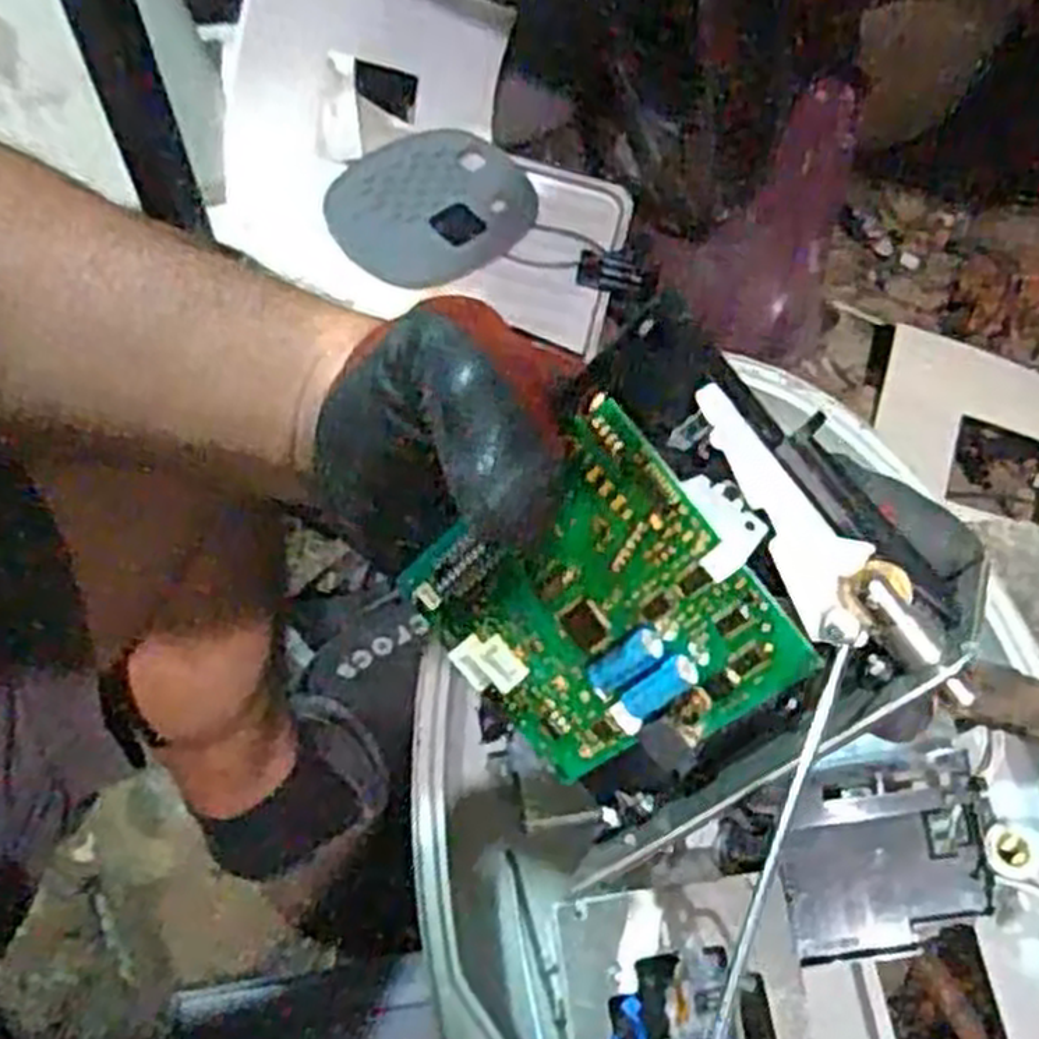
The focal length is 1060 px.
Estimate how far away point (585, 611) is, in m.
0.25
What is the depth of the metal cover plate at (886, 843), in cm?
46.1
